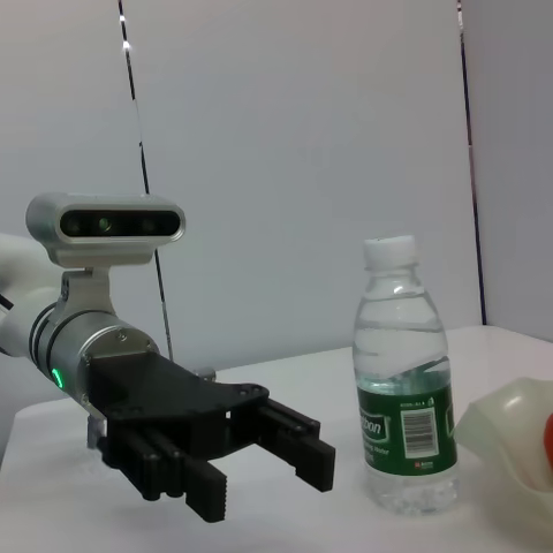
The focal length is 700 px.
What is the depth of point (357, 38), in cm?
83.1
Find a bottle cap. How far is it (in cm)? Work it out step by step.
Pixel: (385, 254)
Endpoints: (365, 255), (416, 250)
Apparent span = sqrt((416 - 365)^2 + (255 - 250)^2) = 51 px
Real span ≈ 3.1 cm
Distance from the camera = focal length * real span / apparent span = 700 * 3.1 / 51 = 42.5 cm
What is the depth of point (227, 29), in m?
0.815
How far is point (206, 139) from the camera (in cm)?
83.1
